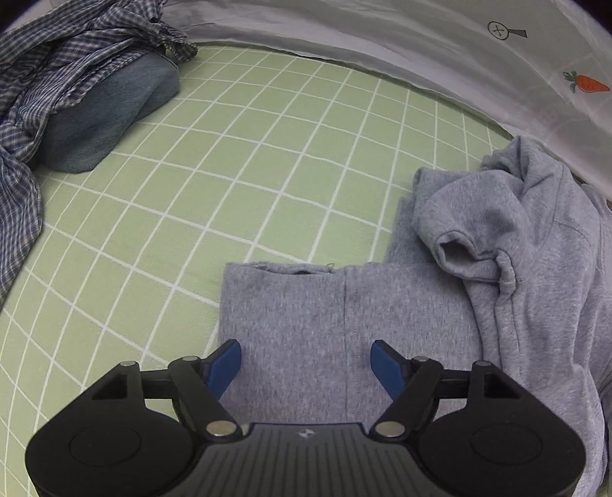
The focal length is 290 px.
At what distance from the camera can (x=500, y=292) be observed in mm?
155

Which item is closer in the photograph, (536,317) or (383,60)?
(536,317)

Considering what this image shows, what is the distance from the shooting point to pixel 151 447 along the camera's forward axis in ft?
0.16

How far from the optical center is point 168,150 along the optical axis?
21.7 centimetres

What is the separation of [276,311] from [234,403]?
0.06 m

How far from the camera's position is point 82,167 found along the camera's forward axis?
0.658ft

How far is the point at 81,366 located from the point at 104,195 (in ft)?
0.47

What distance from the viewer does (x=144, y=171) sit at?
0.680ft

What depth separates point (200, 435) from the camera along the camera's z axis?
0.188ft

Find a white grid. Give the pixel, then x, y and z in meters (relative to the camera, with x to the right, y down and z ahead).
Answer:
(267, 152), at (-0.033, -0.103, 0.221)

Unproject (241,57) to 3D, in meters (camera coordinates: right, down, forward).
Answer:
(-0.086, -0.290, 0.289)

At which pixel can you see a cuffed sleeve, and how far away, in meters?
(459, 252), 0.167 meters

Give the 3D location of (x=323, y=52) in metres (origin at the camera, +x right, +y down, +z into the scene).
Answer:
(0.022, -0.294, 0.288)

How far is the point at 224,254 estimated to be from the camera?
185mm

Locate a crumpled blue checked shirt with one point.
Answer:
(57, 77)

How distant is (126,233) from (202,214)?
6.3cm

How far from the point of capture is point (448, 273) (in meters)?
0.17

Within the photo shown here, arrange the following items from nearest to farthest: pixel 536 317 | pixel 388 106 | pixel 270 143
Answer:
pixel 536 317 < pixel 270 143 < pixel 388 106

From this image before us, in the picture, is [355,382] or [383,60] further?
[383,60]

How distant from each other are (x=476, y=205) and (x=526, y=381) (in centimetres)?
13.0
